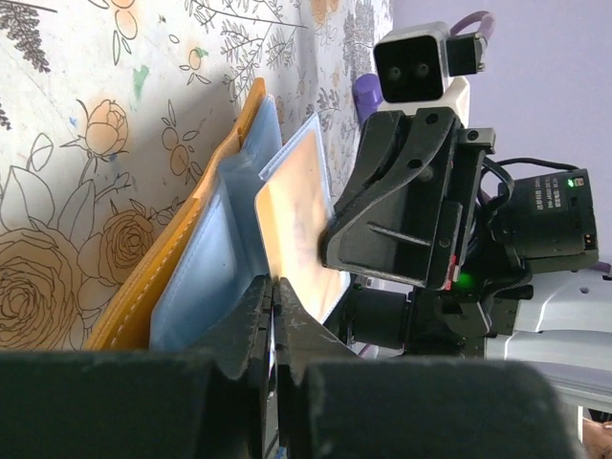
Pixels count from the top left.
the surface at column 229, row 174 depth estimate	13.6 cm
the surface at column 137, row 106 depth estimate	13.6 cm
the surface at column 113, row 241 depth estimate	13.1 cm
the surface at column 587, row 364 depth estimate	37.4 cm
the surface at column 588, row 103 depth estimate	60.5 cm
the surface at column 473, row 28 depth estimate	31.1 cm
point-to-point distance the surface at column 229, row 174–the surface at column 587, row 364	38.6 cm
